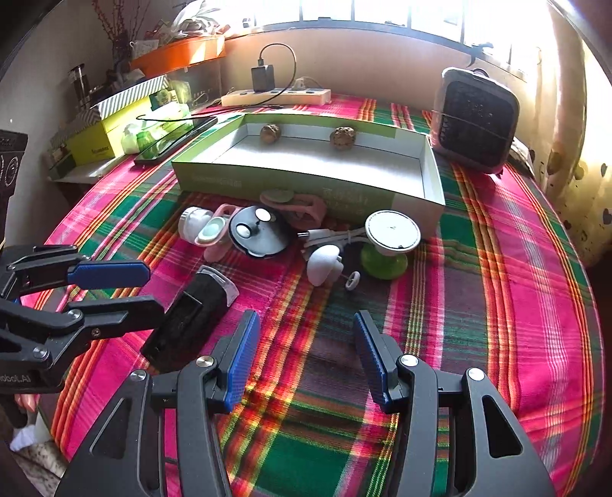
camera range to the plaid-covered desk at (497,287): 13.4 cm.
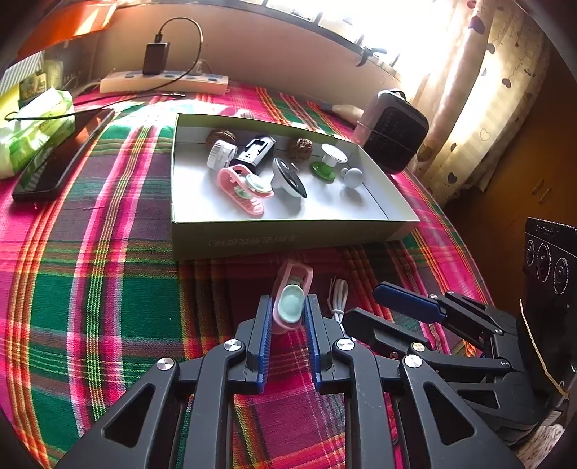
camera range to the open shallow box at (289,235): 14.2 cm.
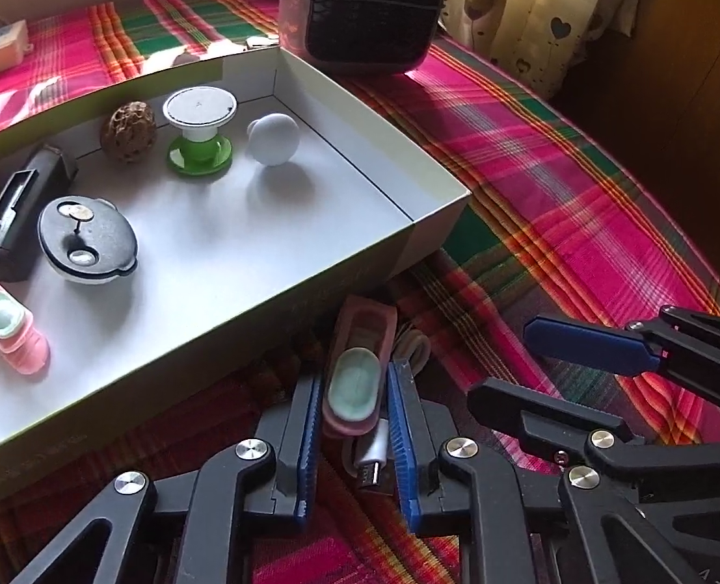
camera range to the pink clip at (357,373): 11.8 cm.
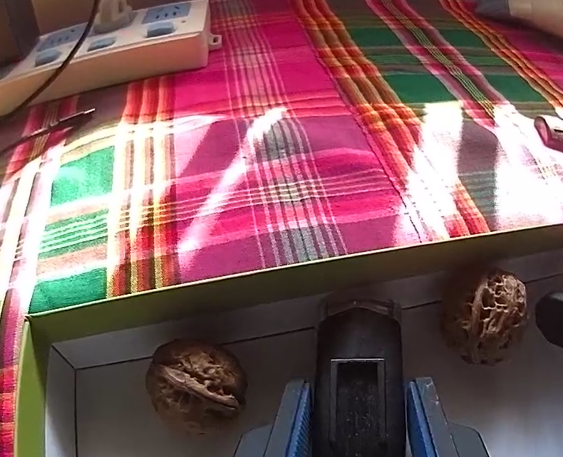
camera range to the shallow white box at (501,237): 12.6 cm.
